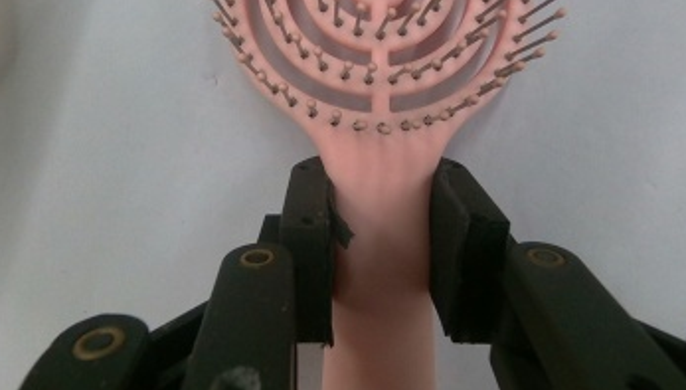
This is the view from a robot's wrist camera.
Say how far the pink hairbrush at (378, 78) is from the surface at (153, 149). 67 millimetres.
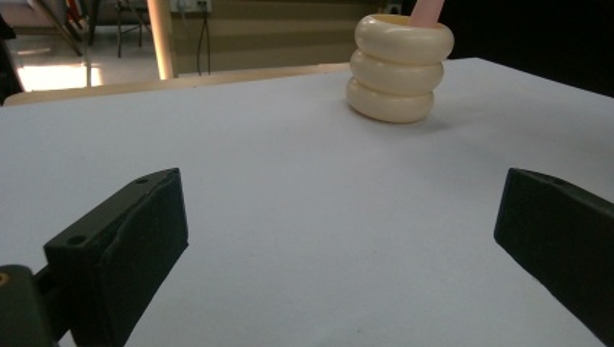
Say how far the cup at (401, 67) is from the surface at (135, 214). 304 millimetres.
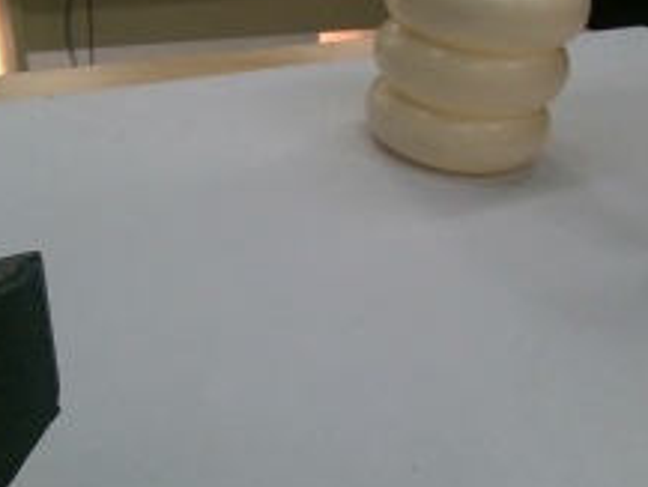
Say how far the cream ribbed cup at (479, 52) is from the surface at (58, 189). 209 millimetres.
